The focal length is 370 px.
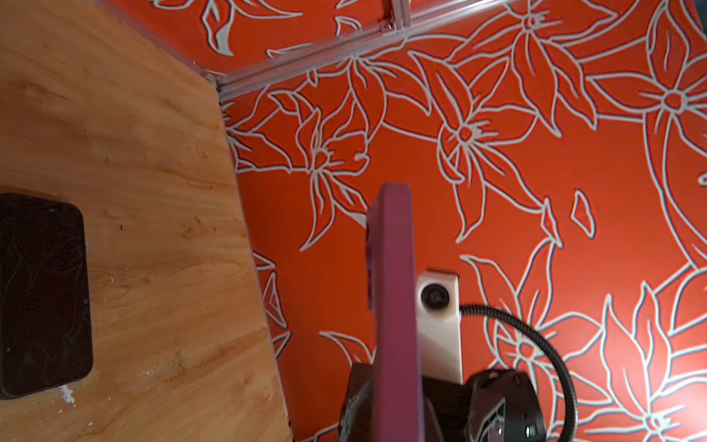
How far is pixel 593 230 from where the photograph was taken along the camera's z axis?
2.190 ft

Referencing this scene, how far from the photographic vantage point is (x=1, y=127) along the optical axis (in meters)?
0.347

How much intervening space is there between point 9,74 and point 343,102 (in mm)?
520

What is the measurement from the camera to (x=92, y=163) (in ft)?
1.406

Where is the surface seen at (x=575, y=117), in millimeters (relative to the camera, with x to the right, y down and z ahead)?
(431, -186, 680)

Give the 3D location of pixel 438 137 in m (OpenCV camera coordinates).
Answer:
(0.174, -0.157, 0.735)

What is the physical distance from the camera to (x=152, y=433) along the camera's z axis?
1.368 feet

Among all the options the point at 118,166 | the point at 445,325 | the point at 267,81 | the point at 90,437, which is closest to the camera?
the point at 445,325

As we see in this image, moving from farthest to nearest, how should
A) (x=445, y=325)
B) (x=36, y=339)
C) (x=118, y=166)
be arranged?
(x=118, y=166) → (x=36, y=339) → (x=445, y=325)

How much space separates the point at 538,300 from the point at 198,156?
0.649 meters

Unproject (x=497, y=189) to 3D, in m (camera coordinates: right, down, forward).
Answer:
(0.285, -0.058, 0.707)

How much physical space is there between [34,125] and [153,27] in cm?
31.2

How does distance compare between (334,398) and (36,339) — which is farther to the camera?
(334,398)

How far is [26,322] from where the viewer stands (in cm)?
32.1

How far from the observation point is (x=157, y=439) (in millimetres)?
421

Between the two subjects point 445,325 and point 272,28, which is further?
point 272,28

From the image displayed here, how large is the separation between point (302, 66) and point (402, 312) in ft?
2.607

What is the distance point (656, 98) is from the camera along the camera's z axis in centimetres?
65.0

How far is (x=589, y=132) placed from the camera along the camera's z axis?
67.4 cm

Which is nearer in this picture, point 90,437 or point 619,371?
point 90,437

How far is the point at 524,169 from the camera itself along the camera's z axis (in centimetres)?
69.7

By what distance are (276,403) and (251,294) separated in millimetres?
180

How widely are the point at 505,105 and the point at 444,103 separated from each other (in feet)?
0.392
